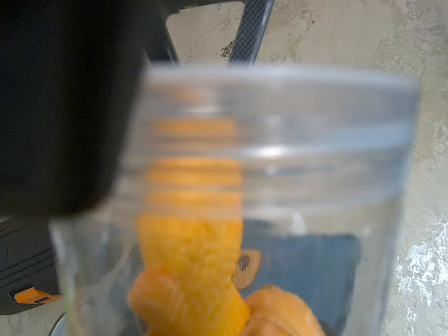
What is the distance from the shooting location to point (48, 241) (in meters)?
0.390

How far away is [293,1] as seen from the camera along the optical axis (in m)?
0.573

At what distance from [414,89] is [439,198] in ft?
0.498

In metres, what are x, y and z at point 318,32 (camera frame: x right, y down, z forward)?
(0.175, -0.232, 0.504)

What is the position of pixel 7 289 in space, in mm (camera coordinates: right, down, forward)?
(-316, 166, 377)

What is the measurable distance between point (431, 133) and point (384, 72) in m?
0.120

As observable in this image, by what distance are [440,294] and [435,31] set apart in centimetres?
37.1

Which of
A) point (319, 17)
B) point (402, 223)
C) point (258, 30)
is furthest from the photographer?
point (319, 17)

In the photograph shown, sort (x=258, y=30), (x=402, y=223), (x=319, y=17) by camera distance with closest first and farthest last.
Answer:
(x=258, y=30) < (x=402, y=223) < (x=319, y=17)

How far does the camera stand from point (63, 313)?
1.273ft

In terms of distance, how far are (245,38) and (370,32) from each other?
46.3 cm

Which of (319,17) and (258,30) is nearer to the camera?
(258,30)

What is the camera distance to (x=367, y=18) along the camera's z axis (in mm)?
479

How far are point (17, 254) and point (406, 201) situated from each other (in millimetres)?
550

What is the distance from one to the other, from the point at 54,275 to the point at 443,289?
0.477 m

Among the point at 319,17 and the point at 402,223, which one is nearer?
the point at 402,223

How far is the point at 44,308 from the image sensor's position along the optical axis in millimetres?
418

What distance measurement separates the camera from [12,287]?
0.375 m

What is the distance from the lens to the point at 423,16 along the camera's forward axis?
43.9 cm

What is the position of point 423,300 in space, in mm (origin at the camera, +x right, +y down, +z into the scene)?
(208, 131, 262)

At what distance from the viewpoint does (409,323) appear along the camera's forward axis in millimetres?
257

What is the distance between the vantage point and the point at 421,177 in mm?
322
